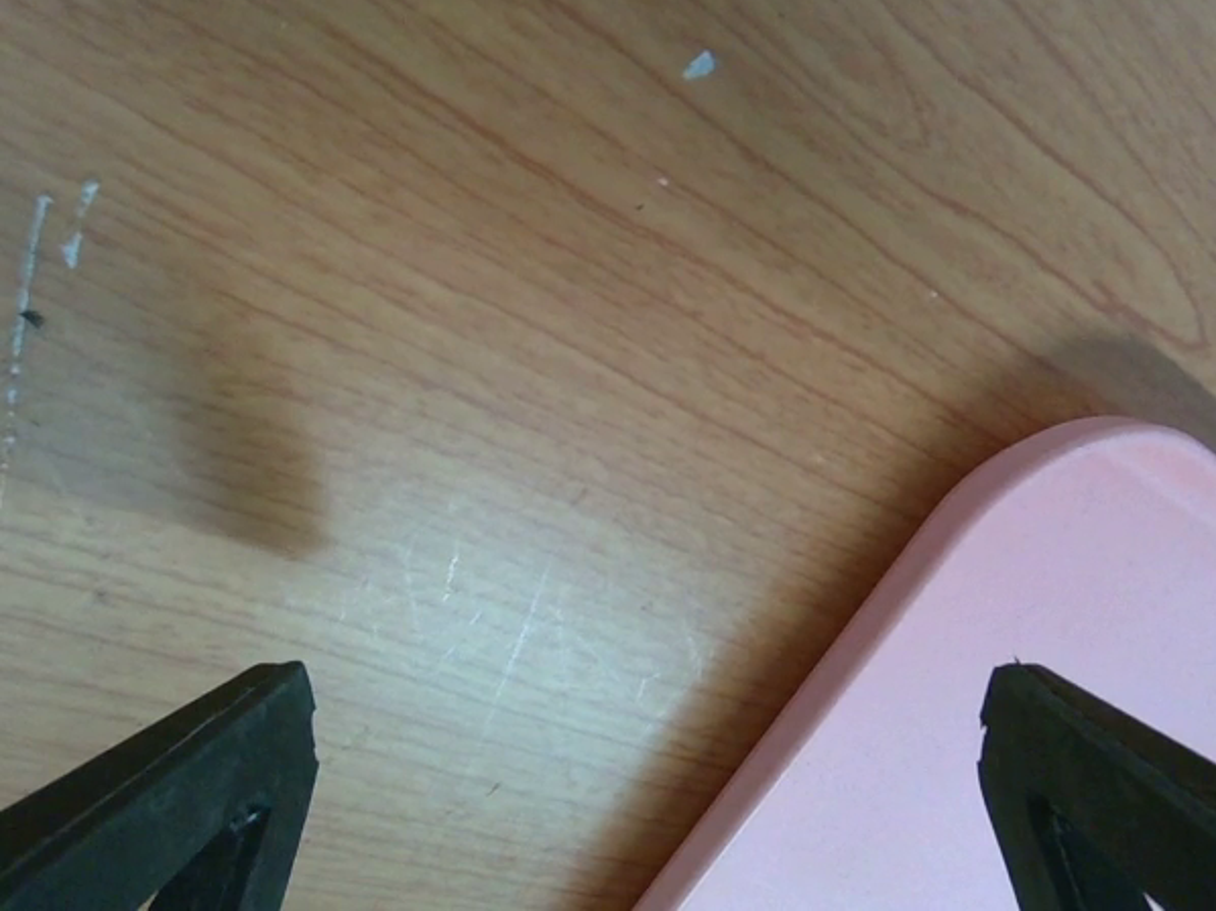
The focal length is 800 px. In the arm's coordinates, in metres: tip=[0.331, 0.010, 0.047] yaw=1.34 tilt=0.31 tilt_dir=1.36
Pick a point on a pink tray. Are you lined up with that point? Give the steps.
Pink tray: pixel (1105, 554)
Spot straight below the gripper: (583, 561)
Error right in the image ~ 0.104 m
Error up in the image ~ -0.017 m
Image right, in the arm's axes = (cos(yaw), sin(yaw)) = (cos(1.34), sin(1.34)) = (0.229, 0.973)
Image up, in the arm's axes = (-sin(yaw), cos(yaw)) = (-0.973, 0.229)
Move = error right * image right + error up * image up = 0.104 * (0.229, 0.973) + (-0.017) * (-0.973, 0.229) = (0.040, 0.097) m
New position = tip + move = (0.331, 0.010) + (0.040, 0.097) = (0.371, 0.107) m
Distance to move = sqrt(0.040**2 + 0.097**2) = 0.105 m
Lined up (within 0.02 m)? 0.105 >= 0.02, so no
